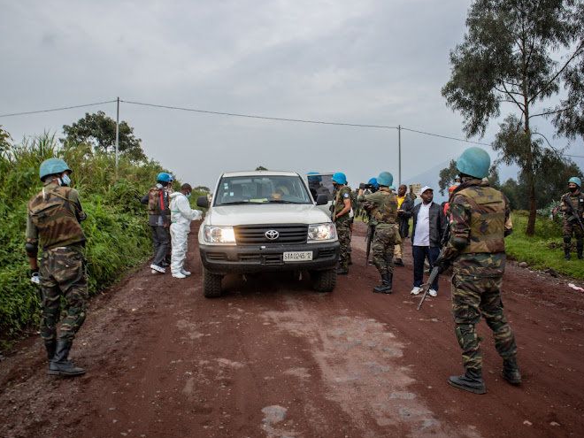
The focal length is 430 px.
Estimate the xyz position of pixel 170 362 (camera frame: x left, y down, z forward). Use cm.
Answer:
(116, 137, 411)

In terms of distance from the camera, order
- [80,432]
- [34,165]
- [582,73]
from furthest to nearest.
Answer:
1. [582,73]
2. [34,165]
3. [80,432]

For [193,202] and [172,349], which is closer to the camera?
[172,349]

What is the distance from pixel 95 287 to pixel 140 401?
4.05 m

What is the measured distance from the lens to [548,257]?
9.74m

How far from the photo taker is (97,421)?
3064 millimetres

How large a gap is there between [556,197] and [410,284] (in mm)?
54219

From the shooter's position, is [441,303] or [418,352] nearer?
[418,352]

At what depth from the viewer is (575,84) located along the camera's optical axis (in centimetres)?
1476

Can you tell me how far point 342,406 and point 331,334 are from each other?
62.3 inches

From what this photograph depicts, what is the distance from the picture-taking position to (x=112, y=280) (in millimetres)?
7621

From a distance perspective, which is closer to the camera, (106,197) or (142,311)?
(142,311)

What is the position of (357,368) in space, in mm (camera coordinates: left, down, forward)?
(-602, 1370, 3973)

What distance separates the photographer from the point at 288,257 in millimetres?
5876

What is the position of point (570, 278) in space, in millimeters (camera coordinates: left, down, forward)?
(-5308, 1133, 8375)

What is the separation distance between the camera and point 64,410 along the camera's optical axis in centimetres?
324

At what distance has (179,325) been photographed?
17.2 ft

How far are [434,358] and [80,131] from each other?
27.9 meters

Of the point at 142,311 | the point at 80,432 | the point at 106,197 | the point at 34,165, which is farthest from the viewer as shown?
the point at 106,197

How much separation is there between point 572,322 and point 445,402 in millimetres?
3175

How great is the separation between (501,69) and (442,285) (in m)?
10.6

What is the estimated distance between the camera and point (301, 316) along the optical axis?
555cm

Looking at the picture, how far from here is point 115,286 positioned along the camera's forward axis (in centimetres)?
732
